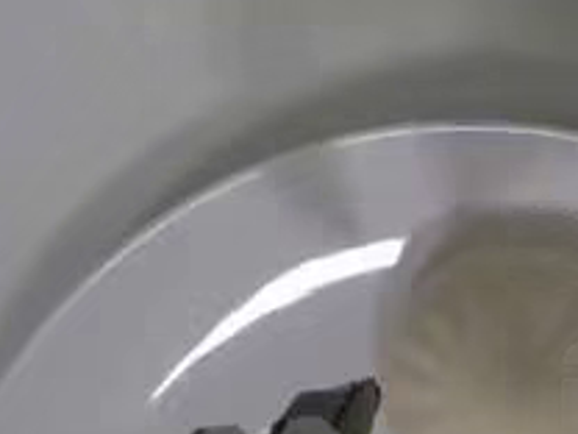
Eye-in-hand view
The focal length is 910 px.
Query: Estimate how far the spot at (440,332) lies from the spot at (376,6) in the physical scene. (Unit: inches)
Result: 4.0 inches.
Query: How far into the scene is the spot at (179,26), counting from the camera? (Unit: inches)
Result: 11.3 inches.
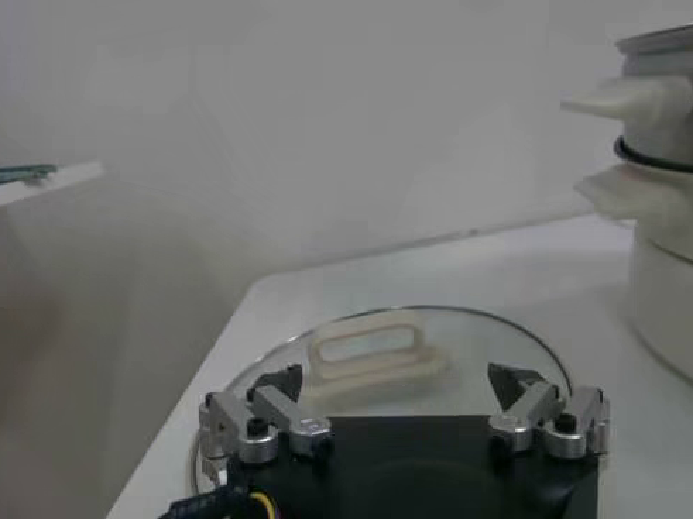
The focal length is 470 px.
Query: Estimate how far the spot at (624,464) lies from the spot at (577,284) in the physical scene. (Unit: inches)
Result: 9.3 inches.
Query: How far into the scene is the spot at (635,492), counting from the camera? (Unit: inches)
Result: 9.2 inches.
